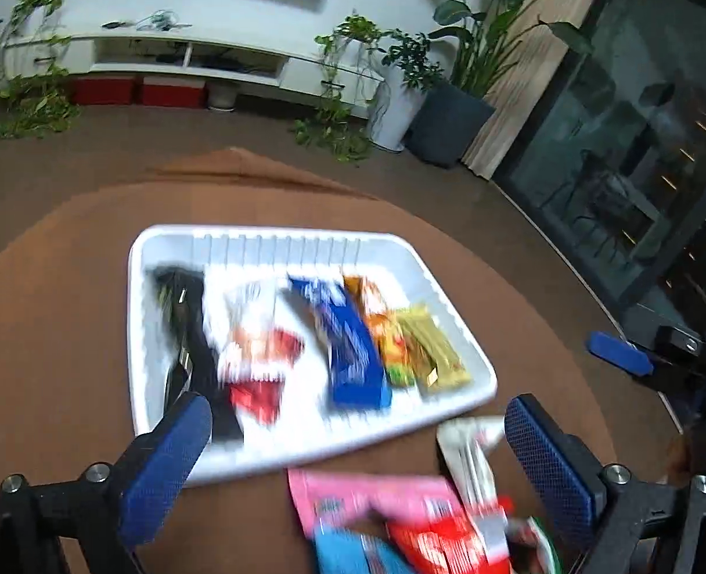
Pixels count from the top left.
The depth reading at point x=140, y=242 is 10.8 in.
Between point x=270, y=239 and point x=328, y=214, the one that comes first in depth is point x=270, y=239.
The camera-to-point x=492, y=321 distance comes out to 17.3 in.
